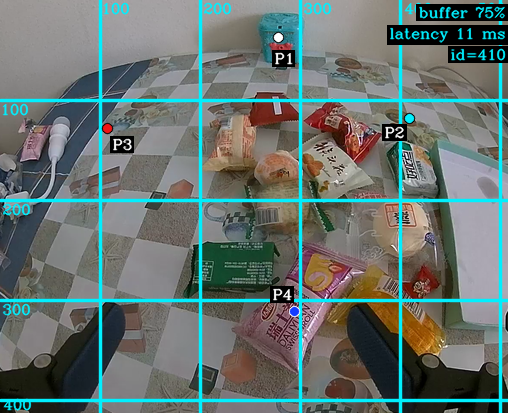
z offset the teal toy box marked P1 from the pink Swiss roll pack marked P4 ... 222 millimeters.
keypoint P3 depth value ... 398 millimeters.
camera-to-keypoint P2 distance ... 350 millimeters.
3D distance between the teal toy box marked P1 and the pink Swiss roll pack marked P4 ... 441 millimeters.
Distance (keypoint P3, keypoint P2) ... 502 millimeters.
